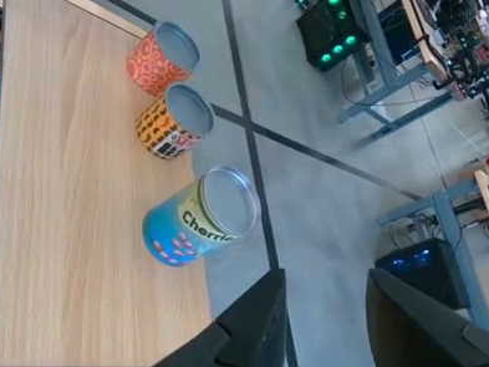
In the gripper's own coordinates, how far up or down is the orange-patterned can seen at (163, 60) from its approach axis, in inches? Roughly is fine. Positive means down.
-3
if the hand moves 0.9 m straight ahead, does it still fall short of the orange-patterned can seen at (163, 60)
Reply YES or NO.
NO
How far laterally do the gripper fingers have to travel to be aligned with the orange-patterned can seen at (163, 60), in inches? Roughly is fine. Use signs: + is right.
-5
